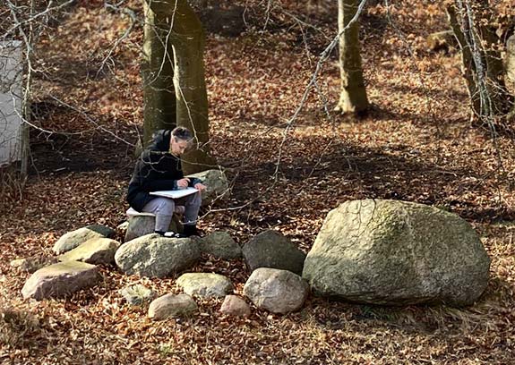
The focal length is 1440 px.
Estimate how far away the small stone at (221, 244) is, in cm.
1347.3
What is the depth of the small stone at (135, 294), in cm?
1159.1
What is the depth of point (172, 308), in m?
11.116
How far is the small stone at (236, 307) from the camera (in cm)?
1131.1
